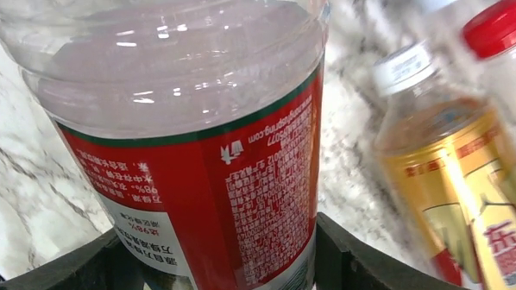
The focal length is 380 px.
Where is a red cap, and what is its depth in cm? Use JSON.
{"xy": [502, 24], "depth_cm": 18.7}
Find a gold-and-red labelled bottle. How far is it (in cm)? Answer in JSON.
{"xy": [449, 158], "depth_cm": 18.3}
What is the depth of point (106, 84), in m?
0.067
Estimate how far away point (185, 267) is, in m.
0.094
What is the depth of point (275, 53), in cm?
7.0
